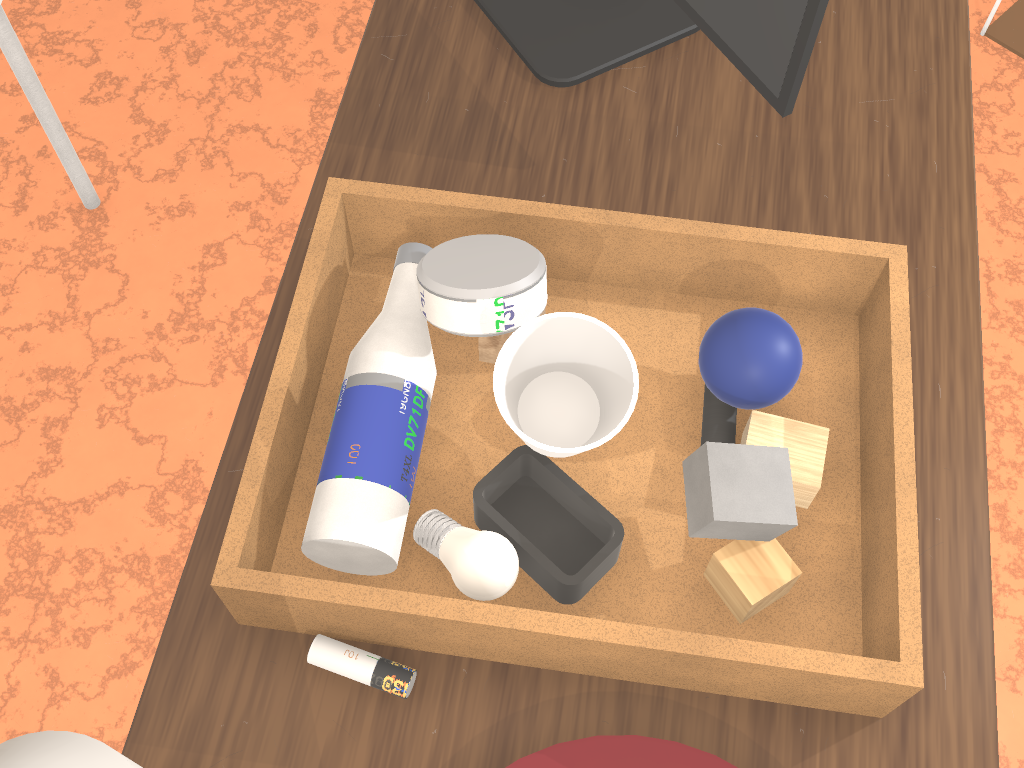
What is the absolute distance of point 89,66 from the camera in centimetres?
204.7

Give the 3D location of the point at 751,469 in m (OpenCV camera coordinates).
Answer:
(0.142, 0.051, 0.648)

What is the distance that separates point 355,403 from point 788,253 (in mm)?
310

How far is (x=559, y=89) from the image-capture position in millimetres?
910

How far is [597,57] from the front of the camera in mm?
914

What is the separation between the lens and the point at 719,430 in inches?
28.66

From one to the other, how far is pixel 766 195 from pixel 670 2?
21.2cm

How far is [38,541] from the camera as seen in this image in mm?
1590

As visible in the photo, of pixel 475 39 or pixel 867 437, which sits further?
pixel 475 39

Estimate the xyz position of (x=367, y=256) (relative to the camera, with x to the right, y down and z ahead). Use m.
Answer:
(-0.108, -0.096, 0.822)

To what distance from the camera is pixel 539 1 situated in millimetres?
946

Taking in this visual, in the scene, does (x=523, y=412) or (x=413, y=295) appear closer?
(x=523, y=412)

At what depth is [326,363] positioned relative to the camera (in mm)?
777

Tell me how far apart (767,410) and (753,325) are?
9.2 centimetres

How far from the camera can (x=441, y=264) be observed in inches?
28.10

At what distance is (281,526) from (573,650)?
0.212m

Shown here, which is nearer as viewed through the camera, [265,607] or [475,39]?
[265,607]
